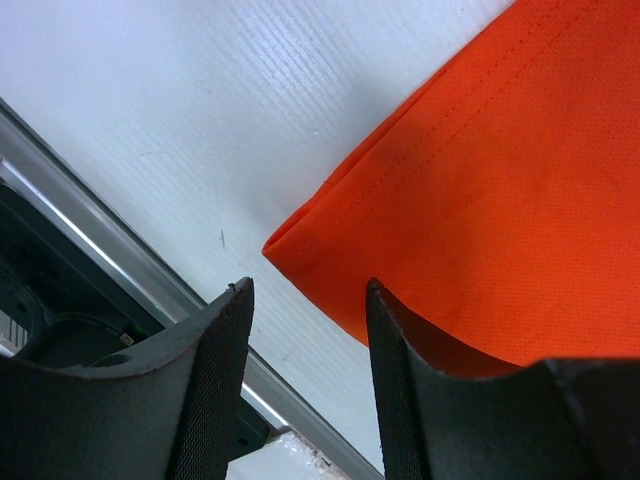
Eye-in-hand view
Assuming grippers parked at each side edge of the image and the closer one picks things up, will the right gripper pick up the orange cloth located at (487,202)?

yes

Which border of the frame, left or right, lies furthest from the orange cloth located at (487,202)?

left

